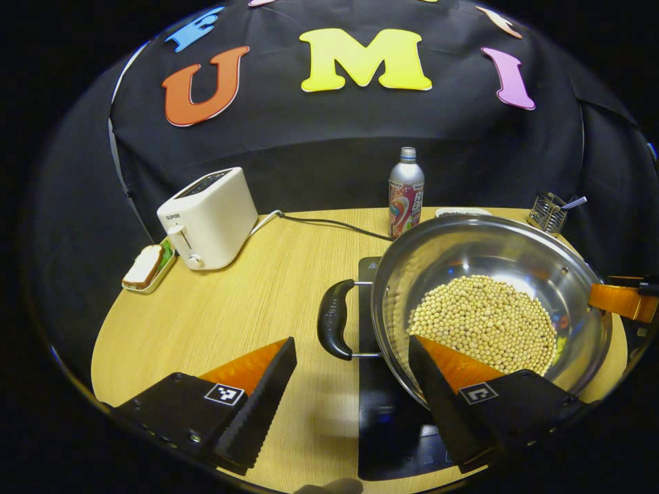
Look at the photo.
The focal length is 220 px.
the camera and pixel <500, 285> less than 5 inches apart? Reply YES or NO. NO
quick q: pixel <328, 193> under 14 inches from the cam? Reply YES or NO. NO
Along the optical axis, what's the offset from pixel <342, 353> to pixel <298, 220>? 15.2 inches
From the camera, how far is pixel <449, 330>? 7.2 inches
Measure pixel <298, 220> to pixel <449, 330>, straight line. 16.6 inches
Where along the depth axis is pixel <501, 139>, counting from the camera? 17.1 inches
I need the actual distance from pixel <501, 139> to pixel <342, 353>, not the on-screen one. 29.3 inches
